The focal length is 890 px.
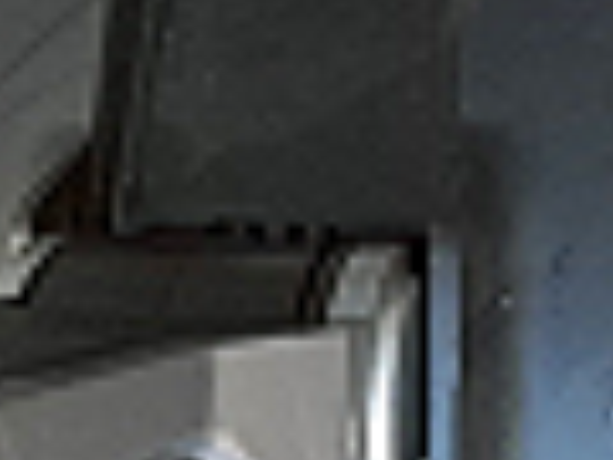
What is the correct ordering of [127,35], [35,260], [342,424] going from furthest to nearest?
1. [127,35]
2. [35,260]
3. [342,424]

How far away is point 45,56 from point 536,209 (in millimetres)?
273

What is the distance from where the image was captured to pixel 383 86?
44.8 cm

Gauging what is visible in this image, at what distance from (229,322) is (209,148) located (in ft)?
0.527

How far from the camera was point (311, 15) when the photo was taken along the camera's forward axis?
46.9cm

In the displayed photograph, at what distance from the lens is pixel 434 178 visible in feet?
1.378

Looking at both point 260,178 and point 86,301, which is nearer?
point 86,301

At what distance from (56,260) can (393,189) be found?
0.535 feet

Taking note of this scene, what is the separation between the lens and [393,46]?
45.1 cm

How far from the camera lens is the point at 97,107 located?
0.468 metres

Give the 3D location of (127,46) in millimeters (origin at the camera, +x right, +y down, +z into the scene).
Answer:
(-98, -101, 483)

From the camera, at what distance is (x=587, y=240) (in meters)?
0.379

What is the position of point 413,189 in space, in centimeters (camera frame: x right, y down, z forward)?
(5.2, -2.0, 43.4)

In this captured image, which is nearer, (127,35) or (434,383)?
(434,383)

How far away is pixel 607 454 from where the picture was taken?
1.203 feet

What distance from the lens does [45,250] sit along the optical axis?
0.386 metres

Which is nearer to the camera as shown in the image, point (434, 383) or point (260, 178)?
point (434, 383)

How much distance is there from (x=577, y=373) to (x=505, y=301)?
41 mm

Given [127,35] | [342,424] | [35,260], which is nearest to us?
[342,424]

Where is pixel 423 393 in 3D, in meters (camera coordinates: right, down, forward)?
(0.047, 0.065, 0.357)

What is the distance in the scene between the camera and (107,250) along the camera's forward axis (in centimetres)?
37.6

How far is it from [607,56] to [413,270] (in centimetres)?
13.1

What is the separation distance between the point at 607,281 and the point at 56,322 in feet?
0.730
